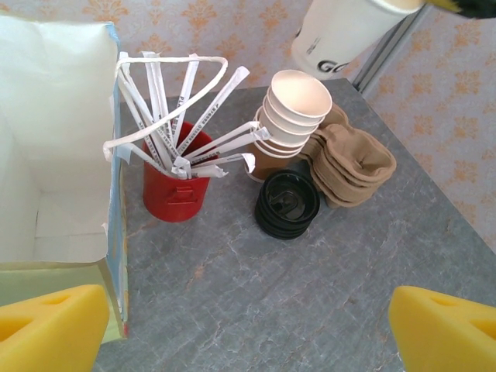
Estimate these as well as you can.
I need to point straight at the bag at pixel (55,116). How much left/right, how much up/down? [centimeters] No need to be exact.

left: 20 centimeters, then up: 0 centimeters

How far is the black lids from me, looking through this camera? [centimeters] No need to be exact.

about 46 centimeters

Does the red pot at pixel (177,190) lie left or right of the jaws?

left

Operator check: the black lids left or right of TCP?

right

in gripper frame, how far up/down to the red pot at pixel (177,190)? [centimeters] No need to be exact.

down: 9 centimeters

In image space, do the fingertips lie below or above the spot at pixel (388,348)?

above

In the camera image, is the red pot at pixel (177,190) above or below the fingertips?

above

